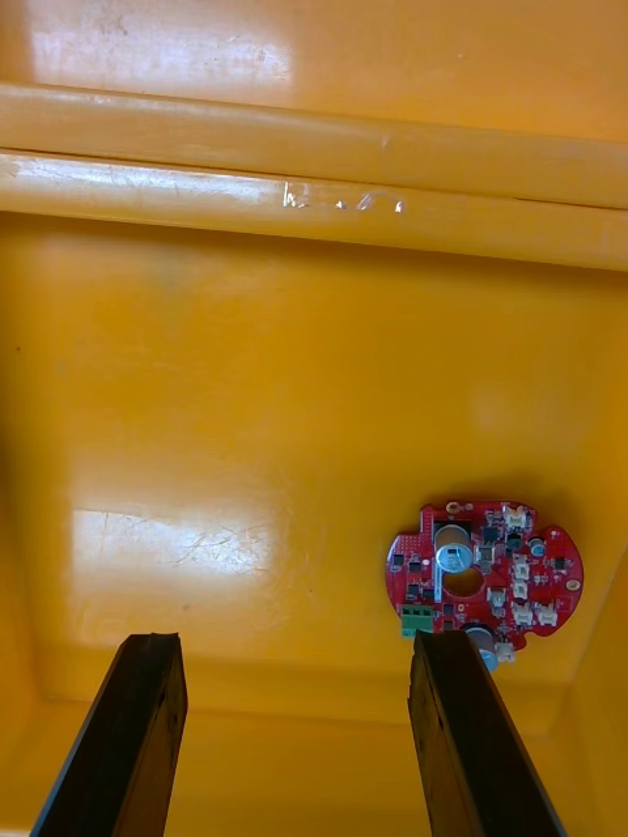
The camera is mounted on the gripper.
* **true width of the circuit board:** 9.4 cm.
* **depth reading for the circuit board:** 24.4 cm.
